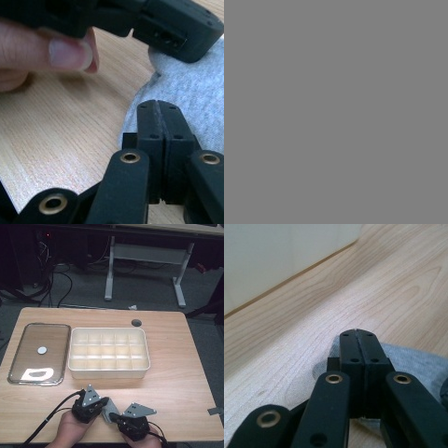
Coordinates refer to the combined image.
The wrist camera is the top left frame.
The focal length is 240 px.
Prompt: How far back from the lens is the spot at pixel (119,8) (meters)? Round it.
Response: 0.10 m.

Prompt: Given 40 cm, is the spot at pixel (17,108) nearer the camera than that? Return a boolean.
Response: True

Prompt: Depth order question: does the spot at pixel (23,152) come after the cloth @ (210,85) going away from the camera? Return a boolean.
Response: True

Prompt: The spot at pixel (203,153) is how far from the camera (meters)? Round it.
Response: 0.07 m.

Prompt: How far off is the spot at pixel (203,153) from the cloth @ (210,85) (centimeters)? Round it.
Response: 4 cm.

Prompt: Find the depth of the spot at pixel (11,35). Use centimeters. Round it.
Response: 10 cm.

